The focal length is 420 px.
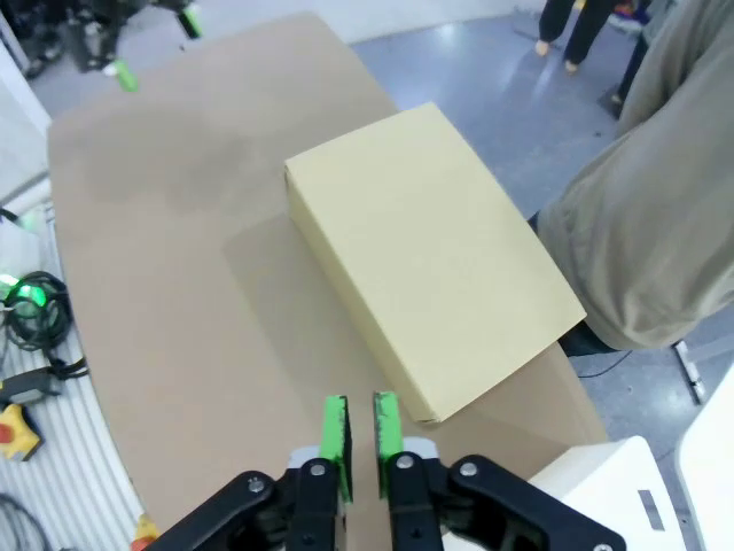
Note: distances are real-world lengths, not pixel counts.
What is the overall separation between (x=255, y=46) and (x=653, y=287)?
0.81m

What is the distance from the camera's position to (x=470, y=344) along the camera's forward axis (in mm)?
409

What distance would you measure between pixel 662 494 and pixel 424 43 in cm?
233.8

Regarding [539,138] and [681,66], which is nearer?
[681,66]

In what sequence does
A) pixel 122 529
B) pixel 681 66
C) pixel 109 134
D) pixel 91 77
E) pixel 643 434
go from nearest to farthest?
pixel 681 66, pixel 122 529, pixel 109 134, pixel 643 434, pixel 91 77

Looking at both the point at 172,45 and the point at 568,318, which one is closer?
the point at 568,318

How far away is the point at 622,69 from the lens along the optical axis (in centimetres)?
220.8

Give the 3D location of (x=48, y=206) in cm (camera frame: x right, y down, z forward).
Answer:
(-68.8, -16.8, 70.1)

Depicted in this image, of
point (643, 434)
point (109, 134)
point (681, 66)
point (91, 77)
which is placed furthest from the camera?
point (91, 77)

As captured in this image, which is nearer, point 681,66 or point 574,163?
point 681,66

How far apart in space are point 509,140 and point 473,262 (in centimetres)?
164.1

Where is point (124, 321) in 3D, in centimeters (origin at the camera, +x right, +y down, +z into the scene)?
(-33.5, 5.2, 50.6)

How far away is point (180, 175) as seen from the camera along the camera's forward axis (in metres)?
0.59

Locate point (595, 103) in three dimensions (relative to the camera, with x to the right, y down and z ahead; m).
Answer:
(1.337, -1.057, 2.033)

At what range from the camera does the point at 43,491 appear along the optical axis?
0.51 metres

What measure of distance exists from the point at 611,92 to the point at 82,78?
3.16m

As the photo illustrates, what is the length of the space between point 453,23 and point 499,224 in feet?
7.61

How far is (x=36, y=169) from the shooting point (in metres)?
1.47

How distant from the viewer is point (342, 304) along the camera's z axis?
0.54m

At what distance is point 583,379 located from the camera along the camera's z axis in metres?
1.39

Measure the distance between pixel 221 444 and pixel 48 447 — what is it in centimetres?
40.3

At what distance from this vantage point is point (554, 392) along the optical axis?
0.52m

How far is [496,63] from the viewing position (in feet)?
6.75
